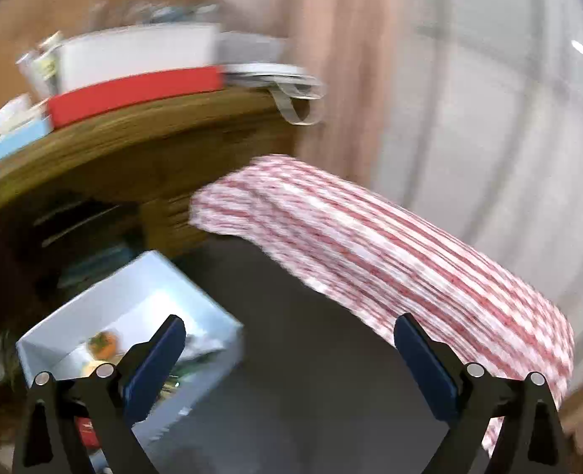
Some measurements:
Estimate the camera's range to point <92, 228>. No need to be exact. Tell me briefly. It's 15 inches away.
depth from camera for point <430, 325>
No need to be exact. Tell me briefly. Estimated at 10 inches.
Point <483, 230>: how much farther than point <459, 103>? No need to be exact. Tell me briefly. by 4 inches
